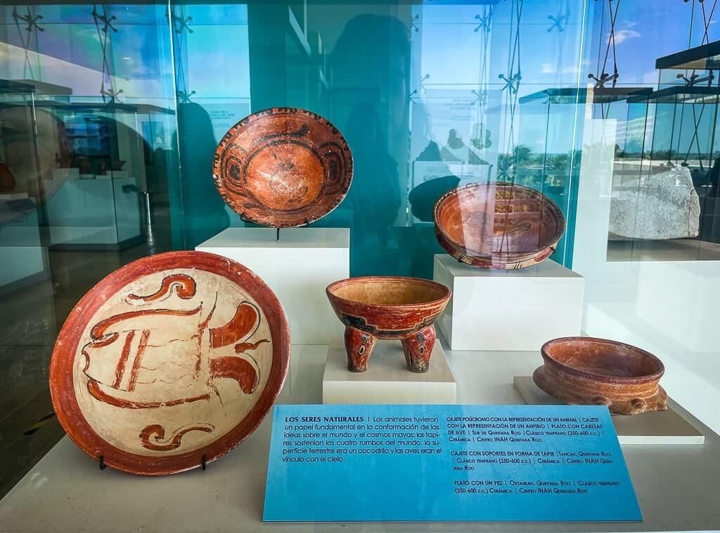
Range to the oval ceramic vessel at pixel (169, 362)? Give it in feet.
3.7 ft
Compared to the blue information placard at pixel (445, 463), how much farther from the lens is the spot at pixel (581, 32)? Give it in feet.
2.0 ft
Work out whether the white display platform at pixel (628, 424) or the orange ceramic bowl at pixel (498, 225) is the more distant one.
the orange ceramic bowl
Kindly provide the distance between the white display platform at pixel (628, 424) and the blue information placard at pixel (445, 463). Give it in feet.
1.0 ft
Quick one: how much further out is the spot at pixel (508, 86) than the spot at pixel (79, 184)? Give it in feet.
1.0 ft
Say how far the orange ceramic bowl at pixel (498, 225) is from the oval ceramic vessel at pixel (169, 362). Give it in feet.
2.4 ft
